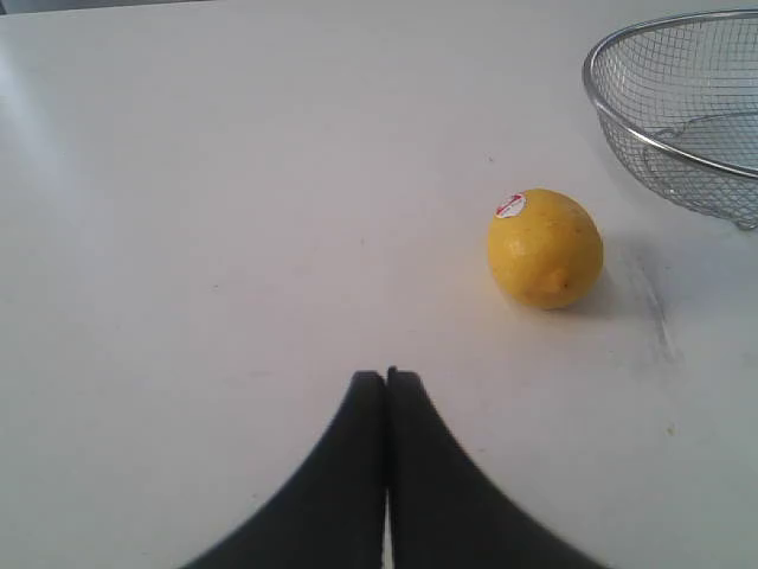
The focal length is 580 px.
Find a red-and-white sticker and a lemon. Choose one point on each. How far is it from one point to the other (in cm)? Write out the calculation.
Red-and-white sticker: at (514, 204), depth ≈ 28.6 cm
Lemon: at (543, 243), depth ≈ 26.6 cm
Offset in the image plane ≈ 2.1 cm
Depth offset = 28.6 - 26.6 = 2.0 cm
Straight-line distance = sqrt(offset in the image plane^2 + depth offset^2) = sqrt(2.1^2 + 2.0^2) = 2.9 cm
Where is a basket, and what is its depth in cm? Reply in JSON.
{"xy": [669, 82], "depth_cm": 42.3}
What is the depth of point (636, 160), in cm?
34.1
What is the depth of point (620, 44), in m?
0.388
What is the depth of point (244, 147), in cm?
42.2
